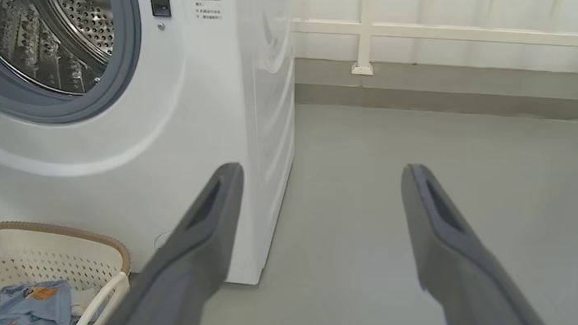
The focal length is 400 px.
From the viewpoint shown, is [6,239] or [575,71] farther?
[575,71]

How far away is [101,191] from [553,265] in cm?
76.1

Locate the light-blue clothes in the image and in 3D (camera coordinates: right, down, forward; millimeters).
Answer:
(15, 323), at (-339, 199, 535)

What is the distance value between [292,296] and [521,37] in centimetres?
102.6

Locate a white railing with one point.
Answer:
(523, 38)

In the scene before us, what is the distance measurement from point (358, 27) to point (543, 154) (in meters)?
0.63

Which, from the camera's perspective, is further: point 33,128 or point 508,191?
point 508,191

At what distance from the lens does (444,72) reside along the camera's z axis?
4.388ft

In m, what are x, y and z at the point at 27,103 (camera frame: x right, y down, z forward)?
(-0.361, -0.082, 0.564)

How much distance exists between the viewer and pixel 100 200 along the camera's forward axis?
2.019 ft

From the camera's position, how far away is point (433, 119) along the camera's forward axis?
120.9cm

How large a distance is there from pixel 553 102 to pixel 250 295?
3.454ft

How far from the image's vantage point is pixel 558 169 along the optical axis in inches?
38.04

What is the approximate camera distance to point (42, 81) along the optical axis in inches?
23.56

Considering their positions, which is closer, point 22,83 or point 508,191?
point 22,83

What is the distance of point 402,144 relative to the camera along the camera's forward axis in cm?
107.9

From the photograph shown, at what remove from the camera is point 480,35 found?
1.18 m

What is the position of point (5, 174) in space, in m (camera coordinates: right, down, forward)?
(-0.417, 0.017, 0.613)

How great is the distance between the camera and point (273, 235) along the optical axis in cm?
80.3
